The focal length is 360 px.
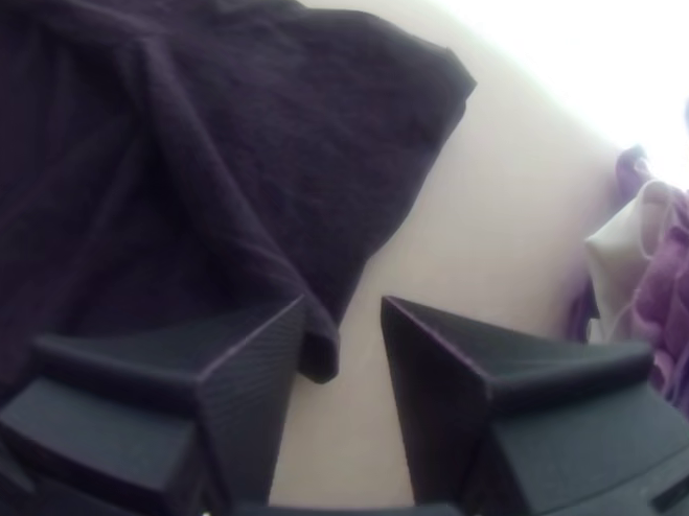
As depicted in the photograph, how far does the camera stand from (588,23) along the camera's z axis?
0.942ft

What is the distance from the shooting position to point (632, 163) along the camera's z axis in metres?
0.22

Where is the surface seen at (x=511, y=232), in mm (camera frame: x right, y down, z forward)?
(106, -14, 212)

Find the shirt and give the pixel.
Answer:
(159, 161)

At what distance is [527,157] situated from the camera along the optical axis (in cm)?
22.8

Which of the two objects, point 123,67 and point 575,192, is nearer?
point 123,67

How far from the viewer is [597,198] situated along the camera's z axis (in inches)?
9.43

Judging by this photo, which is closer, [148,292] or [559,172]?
[148,292]

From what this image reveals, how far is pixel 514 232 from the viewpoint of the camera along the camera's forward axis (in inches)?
8.35

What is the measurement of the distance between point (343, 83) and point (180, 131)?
9.0 centimetres

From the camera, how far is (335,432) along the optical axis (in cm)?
16.5

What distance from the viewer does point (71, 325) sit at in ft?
0.45

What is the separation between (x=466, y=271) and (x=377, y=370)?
76 mm

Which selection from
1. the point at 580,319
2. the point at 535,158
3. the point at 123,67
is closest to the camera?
the point at 123,67

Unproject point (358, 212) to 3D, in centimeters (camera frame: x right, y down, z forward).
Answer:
(0.7, -2.2, 17.2)

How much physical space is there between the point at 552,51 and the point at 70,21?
16.53 inches

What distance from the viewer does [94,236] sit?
14.6 cm

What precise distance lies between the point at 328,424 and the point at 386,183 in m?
0.12
